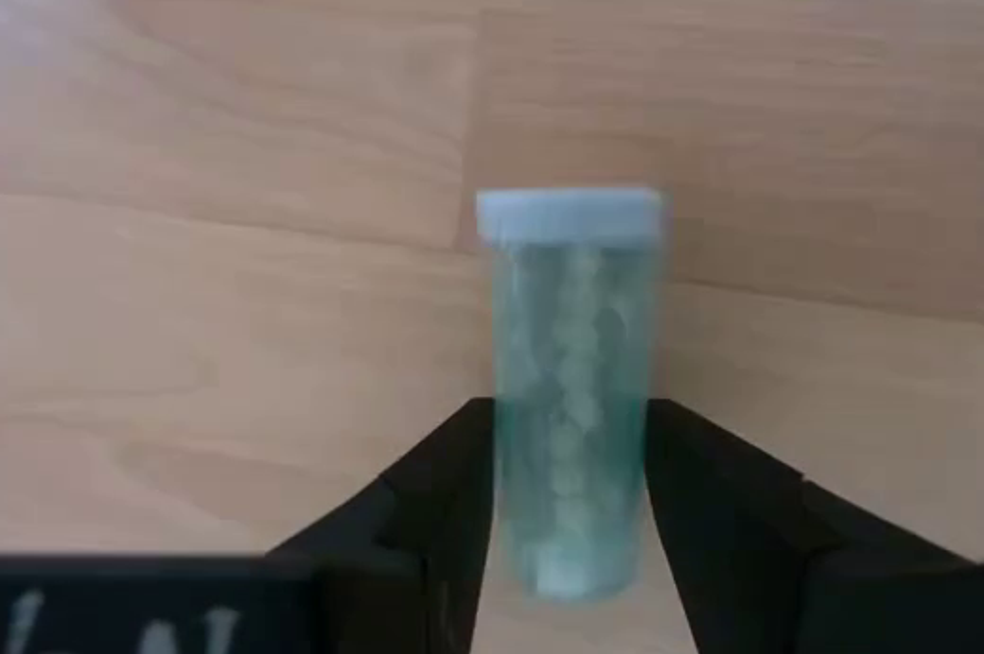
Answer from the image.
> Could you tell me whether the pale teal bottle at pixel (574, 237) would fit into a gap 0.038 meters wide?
yes
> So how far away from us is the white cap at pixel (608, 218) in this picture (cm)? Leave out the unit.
10
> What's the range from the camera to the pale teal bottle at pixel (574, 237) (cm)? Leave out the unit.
10
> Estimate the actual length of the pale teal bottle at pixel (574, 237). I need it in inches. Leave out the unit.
3
